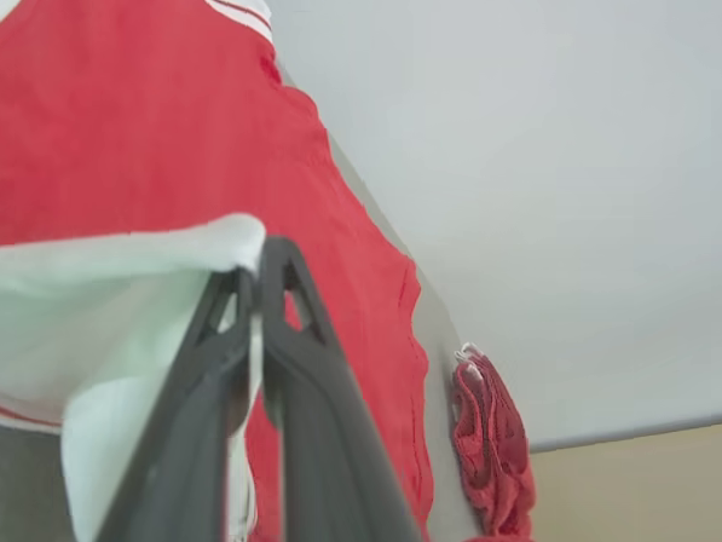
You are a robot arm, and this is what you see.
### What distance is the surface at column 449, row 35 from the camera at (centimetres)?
Around 66.2 cm.

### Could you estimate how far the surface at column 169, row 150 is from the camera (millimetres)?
It's roughly 266 mm from the lens.

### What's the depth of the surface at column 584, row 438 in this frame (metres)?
Its depth is about 1.459 m.

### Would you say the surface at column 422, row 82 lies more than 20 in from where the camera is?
Yep

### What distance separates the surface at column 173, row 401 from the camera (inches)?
It's about 2.8 in away.

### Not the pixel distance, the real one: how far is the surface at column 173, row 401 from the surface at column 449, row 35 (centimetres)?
The distance is about 66.4 cm.

